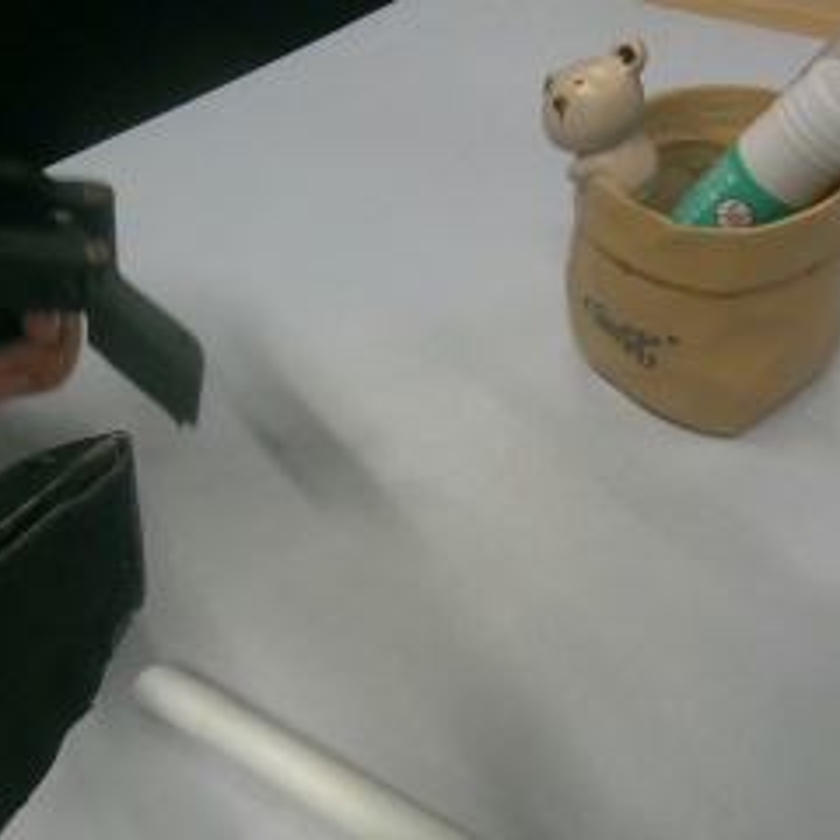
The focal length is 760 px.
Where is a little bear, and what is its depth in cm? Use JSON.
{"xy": [589, 92], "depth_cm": 19.5}
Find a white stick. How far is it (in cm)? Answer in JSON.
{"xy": [358, 806], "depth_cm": 17.2}
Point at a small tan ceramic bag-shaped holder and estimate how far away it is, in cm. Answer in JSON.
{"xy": [705, 306], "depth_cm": 19.8}
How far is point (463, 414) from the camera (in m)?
0.26
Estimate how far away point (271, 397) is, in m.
0.29
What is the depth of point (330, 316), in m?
0.32
